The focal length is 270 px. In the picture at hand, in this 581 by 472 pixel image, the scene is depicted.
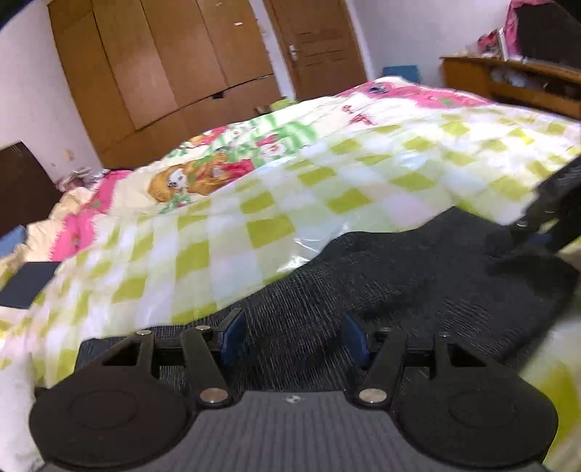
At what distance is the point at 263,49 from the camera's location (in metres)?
1.708

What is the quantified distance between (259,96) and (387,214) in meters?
2.047

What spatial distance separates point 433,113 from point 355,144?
289 millimetres

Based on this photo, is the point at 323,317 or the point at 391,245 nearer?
the point at 323,317

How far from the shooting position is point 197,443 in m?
0.043

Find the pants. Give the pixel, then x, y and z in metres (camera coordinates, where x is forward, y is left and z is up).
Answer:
(418,276), at (0.217, -0.107, -0.020)

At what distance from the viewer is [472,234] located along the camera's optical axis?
9.22 inches

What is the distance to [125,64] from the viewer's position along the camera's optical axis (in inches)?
56.43

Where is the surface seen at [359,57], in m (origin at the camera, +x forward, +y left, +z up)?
(2.340, -0.714, 2.108)

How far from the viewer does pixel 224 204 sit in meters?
0.471

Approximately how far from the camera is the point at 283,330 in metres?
0.203

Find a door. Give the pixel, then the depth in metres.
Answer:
[320, 47], 2.197 metres

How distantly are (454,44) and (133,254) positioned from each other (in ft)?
7.505

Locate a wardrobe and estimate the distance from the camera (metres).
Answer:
(163, 65), 1.554 metres

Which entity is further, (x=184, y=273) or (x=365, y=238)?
(x=184, y=273)

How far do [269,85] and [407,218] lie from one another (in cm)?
208.6

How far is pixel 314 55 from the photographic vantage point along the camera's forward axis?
7.334 feet

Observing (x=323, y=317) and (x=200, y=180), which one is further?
(x=200, y=180)

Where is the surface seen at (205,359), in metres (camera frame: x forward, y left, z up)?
(0.077, 0.027, -0.033)

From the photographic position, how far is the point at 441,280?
0.204 meters
